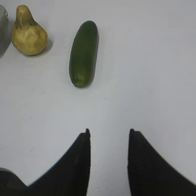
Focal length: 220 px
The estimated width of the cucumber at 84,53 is 5.4 cm.
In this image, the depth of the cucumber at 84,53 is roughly 41.7 cm.
